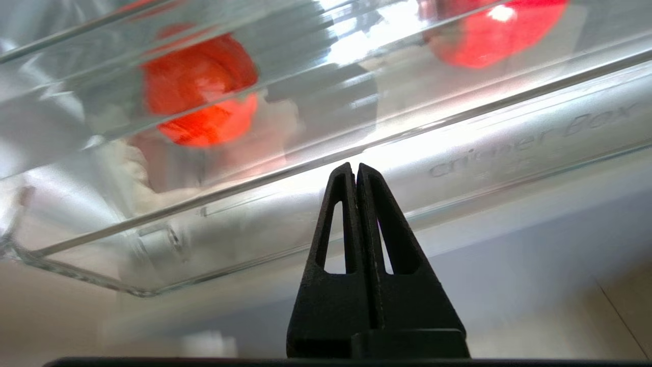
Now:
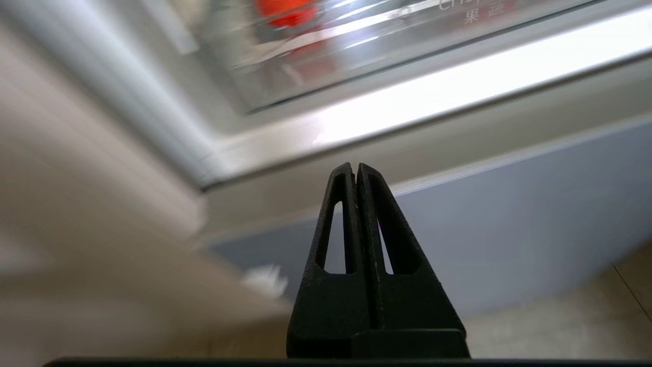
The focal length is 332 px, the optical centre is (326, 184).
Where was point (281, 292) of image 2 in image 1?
[233, 348]
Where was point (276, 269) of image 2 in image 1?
[216, 332]
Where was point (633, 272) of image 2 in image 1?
[613, 285]
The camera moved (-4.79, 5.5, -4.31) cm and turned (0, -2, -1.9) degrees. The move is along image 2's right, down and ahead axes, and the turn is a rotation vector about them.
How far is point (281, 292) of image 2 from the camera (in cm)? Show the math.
Match in image 1: (233, 348)
Lens distortion: small
Corrected for the turn = (233, 348) rotated by (0, 2, 1.9) degrees = (240, 344)
Parallax in y = 344 - 292 = 52 px
Pixels from centre = 344 - 184 = 160 px
Depth = (focal length * move down - pixels from centre * move ahead) / parallax = (332 * 5.5 - 160 * (-4.31)) / 52 = (1826 - (-689.6)) / 52 = 2515.6 / 52 = 48.4 cm
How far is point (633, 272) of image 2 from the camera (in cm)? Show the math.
Match in image 1: (613, 285)
Lens distortion: small
Corrected for the turn = (613, 285) rotated by (0, 2, 1.9) degrees = (630, 298)
Parallax in y = 298 - 272 = 26 px
Pixels from centre = 298 - 184 = 114 px
Depth = (focal length * move down - pixels from centre * move ahead) / parallax = (332 * 5.5 - 114 * (-4.31)) / 26 = (1826 - (-491.34)) / 26 = 2317.34 / 26 = 89.1 cm
